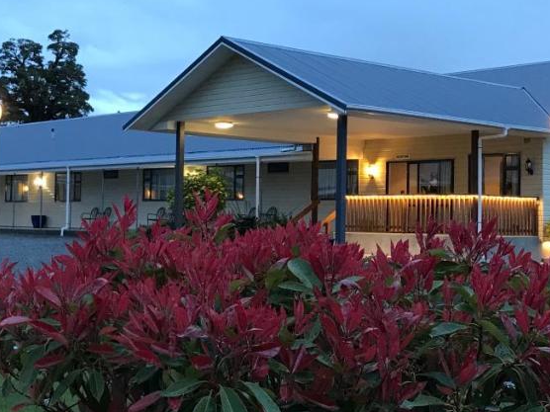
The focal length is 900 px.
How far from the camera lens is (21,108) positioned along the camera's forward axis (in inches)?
2647

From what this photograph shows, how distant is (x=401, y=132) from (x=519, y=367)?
20.2 m

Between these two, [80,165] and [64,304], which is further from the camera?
[80,165]

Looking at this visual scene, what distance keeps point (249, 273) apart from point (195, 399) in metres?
0.59

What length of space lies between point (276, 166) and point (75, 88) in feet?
143

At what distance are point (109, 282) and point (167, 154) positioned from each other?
27.6 m

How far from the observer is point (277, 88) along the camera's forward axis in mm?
17605

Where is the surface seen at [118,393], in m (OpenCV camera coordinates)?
(-0.36, 0.43, 2.06)

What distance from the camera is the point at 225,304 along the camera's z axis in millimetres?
2018

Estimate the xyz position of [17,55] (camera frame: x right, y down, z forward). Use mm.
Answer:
(-19455, -11368, 67816)

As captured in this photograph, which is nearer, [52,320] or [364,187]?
[52,320]

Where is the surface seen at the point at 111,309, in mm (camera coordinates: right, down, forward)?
(-373, 236, 2057)

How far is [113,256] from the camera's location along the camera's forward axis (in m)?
2.66

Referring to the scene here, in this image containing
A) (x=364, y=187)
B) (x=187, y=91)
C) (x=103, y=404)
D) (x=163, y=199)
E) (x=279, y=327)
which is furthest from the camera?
(x=163, y=199)

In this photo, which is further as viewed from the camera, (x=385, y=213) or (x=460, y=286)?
(x=385, y=213)

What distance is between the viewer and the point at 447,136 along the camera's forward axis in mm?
22439

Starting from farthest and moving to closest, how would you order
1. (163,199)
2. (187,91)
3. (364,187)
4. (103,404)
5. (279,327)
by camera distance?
(163,199) → (364,187) → (187,91) → (103,404) → (279,327)

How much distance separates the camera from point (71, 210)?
3378 cm

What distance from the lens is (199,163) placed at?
97.1ft

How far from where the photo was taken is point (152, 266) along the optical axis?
262 cm

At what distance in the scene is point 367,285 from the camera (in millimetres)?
2221

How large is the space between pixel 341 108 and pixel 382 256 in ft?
44.3

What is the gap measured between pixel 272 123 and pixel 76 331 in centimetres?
1808
